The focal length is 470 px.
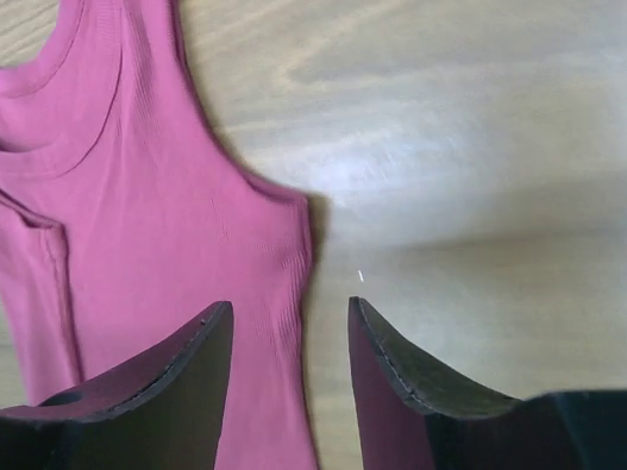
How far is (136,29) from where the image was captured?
9.68 inches

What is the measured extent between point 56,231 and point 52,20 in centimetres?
13.1

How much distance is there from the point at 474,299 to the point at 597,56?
0.093 meters

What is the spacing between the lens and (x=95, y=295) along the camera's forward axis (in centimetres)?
31.1

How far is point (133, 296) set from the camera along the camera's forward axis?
0.954ft

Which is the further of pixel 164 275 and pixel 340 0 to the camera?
pixel 164 275

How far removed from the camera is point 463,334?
0.623 feet

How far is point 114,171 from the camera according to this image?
27.7 centimetres

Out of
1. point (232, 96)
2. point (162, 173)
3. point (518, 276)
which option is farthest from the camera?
point (162, 173)

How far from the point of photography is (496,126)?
17.0 centimetres

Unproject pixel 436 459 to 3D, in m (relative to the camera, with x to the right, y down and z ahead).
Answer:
(0.013, 0.024, 0.049)

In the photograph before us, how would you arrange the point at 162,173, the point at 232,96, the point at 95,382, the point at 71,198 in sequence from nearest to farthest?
the point at 95,382 < the point at 232,96 < the point at 162,173 < the point at 71,198

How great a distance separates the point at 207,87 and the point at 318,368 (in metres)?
0.148

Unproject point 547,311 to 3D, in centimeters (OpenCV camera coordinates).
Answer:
(8.6, 2.8, 17.2)

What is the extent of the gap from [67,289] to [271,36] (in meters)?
0.233

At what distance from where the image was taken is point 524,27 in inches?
6.29

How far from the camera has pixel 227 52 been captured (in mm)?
221

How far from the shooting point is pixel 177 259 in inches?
10.41

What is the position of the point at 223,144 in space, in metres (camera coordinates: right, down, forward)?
(-0.045, -0.045, 0.233)

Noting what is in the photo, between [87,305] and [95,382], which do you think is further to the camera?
[87,305]

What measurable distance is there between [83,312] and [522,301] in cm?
28.2

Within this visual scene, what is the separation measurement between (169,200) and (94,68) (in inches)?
3.54

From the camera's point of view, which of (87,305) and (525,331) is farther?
(87,305)
